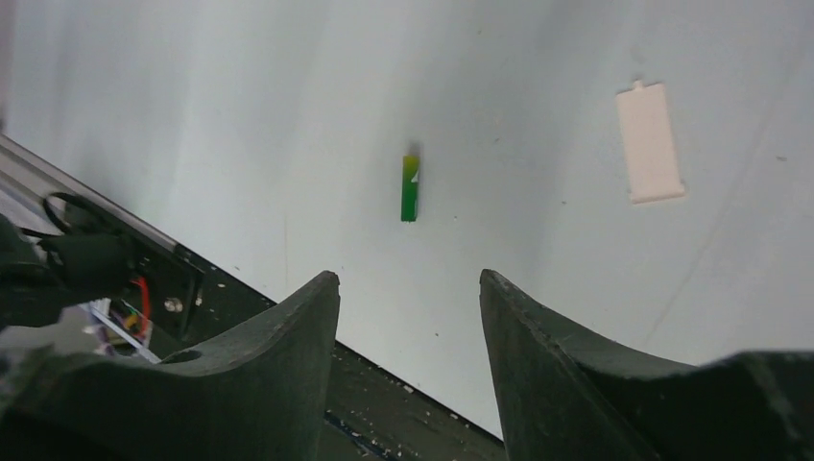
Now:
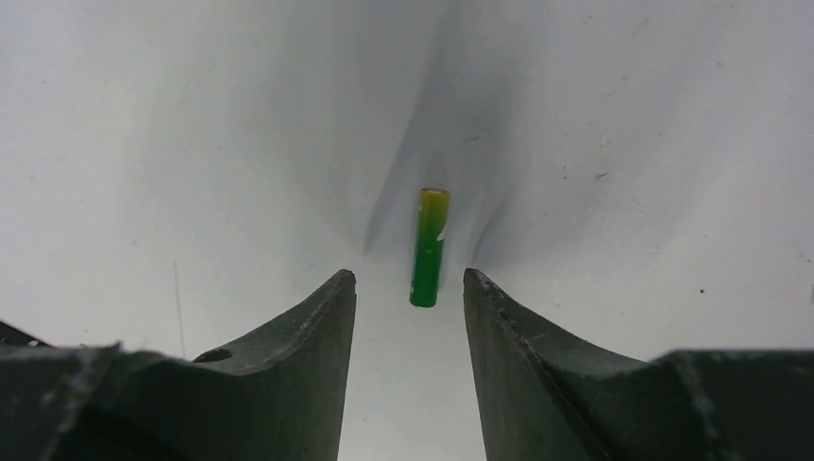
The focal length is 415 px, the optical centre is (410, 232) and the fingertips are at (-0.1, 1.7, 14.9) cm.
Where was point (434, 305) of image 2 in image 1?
[415, 222]
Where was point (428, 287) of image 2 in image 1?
[408, 208]
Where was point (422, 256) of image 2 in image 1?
[405, 193]
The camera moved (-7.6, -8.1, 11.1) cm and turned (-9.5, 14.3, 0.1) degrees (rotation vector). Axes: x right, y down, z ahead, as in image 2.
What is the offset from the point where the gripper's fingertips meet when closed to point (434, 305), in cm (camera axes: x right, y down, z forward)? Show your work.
Same point in image 1: (415, 222)
Lens distortion: small
Without the rotation = (415, 222) rotated by (9.5, -14.3, -0.1) degrees = (308, 151)
Parallax in y = 151 − 305 = -154 px
Pixels from centre = 151 − 232 = -81 px
Depth = (focal length × move down − pixels from centre × move ahead) / parallax = (415 × (-8.1) − (-81) × 11.1) / (-154) = (-3361.5 − (-899.1)) / (-154) = -2462.4 / (-154) = 16.0 cm
Right of the camera = (x − centre x) × depth / focal length = (434 − 410) × 16.0 / 415 = 0.9 cm
Down from the camera = (y − centre y) × depth / focal length = (305 − 232) × 16.0 / 415 = 2.8 cm
Offset = (right, down, depth) − fingertips = (0.9, 2.8, 16.0) − (-0.1, 1.7, 14.9) = (1.0, 1.1, 1.1) cm
Between the fingers? maybe
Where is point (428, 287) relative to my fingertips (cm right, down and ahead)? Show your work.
Same point in image 1: (408, 208)
Lens distortion: small
Without the rotation = (408, 208) rotated by (9.5, -14.3, -0.1) degrees = (300, 135)
Parallax in y = 135 − 287 = -152 px
Pixels from centre = 135 − 232 = -97 px
Depth = (focal length × move down − pixels from centre × move ahead) / parallax = (415 × (-8.1) − (-97) × 11.1) / (-152) = (-3361.5 − (-1076.7)) / (-152) = -2284.8 / (-152) = 15.0 cm
Right of the camera = (x − centre x) × depth / focal length = (428 − 410) × 15.0 / 415 = 0.7 cm
Down from the camera = (y − centre y) × depth / focal length = (287 − 232) × 15.0 / 415 = 2.0 cm
Offset = (right, down, depth) − fingertips = (0.7, 2.0, 15.0) − (-0.1, 1.7, 14.9) = (0.8, 0.3, 0.1) cm
Between the fingers? yes
